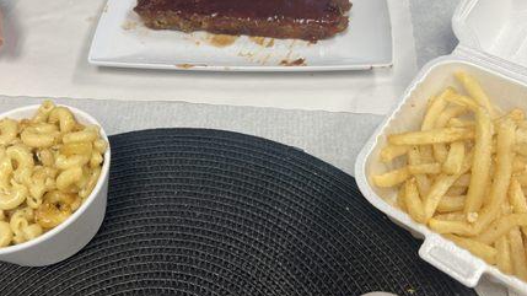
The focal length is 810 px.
> What is the distance between the camera and the white rectangular plate?
A: 623.6 centimetres B: 290.1 centimetres C: 62.8 centimetres D: 134.9 centimetres
C
> Find the distance between the seasoned french fry seen at (499,175) and the white rectangular plate seen at (246,49).
A: 22.9 centimetres B: 2.2 centimetres C: 4.8 centimetres D: 10.5 centimetres
A
> is the seasoned french fry seen at (499,175) closer than 80 centimetres to the camera
A: No B: Yes
B
> Is it more than 24 centimetres from the camera to the surface at (206,227)?
A: Yes B: No
A
> Which is nearer to the camera, would you say: the surface at (182,246) or the glazed rib meat?
A: the surface at (182,246) B: the glazed rib meat
A
> Tell me the distance from the viewpoint to the surface at (338,90).
A: 59.8 centimetres B: 30.2 centimetres
A
> What's the 3D distance the surface at (182,246) to the surface at (206,227)?
2.0 centimetres
